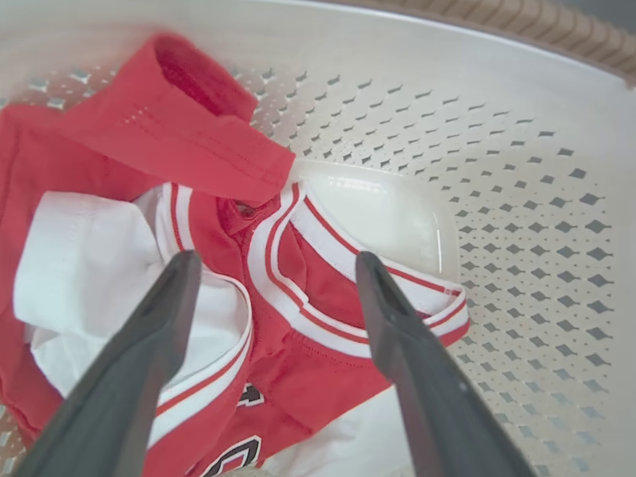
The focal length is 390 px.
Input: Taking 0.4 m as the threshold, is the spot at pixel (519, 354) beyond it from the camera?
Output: No
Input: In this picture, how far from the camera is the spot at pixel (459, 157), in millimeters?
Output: Around 234 mm
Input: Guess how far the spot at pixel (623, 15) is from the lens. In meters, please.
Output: Around 0.345 m
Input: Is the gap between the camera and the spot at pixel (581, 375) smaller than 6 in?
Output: No
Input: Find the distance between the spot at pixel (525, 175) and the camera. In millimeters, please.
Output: Around 214 mm
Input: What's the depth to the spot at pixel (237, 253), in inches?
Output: Around 7.0 in
